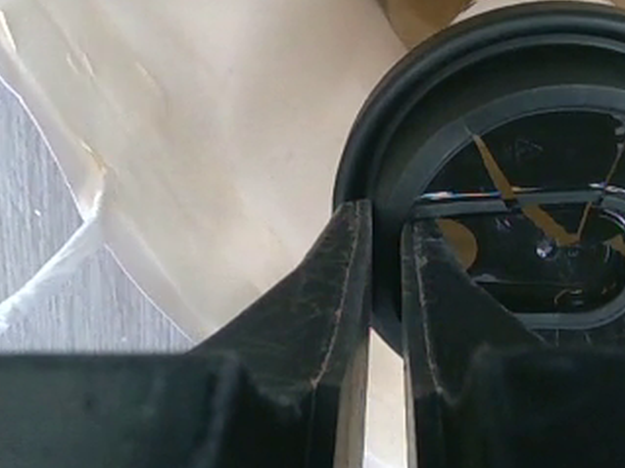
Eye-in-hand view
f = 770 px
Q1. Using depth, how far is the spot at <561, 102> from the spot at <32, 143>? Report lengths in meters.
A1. ~0.284m

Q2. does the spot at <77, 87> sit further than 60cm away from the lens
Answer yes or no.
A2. no

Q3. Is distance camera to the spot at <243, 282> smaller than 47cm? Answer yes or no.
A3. yes

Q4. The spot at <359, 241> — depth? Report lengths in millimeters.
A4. About 125mm.

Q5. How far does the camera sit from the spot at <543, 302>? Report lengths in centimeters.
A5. The camera is 14.5cm from the spot at <543, 302>.

